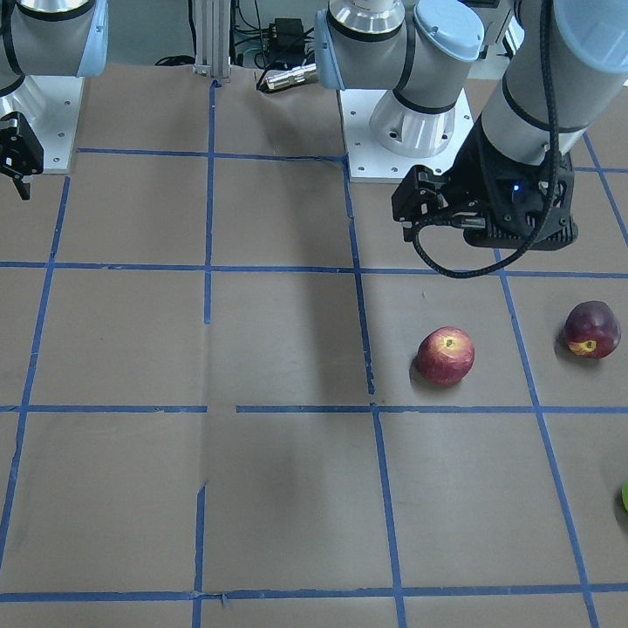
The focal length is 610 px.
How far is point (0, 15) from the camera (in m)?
0.900
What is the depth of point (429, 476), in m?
0.824
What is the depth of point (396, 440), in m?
0.840
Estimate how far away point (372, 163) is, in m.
1.083
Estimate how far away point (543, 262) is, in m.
1.003
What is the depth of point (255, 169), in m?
1.082
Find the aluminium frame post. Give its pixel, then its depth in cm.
(212, 17), 108.8 cm
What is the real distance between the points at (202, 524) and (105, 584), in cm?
13.4
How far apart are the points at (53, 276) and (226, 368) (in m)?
0.312
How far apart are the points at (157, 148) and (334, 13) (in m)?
0.378
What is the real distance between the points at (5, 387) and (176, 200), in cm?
41.1
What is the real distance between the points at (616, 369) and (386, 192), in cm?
45.7
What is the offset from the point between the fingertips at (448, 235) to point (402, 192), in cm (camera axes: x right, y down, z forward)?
-6.7, -3.3, -6.9
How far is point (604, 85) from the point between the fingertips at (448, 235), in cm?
26.4
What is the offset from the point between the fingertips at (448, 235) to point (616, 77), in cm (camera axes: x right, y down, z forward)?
2.5, -6.7, -26.2
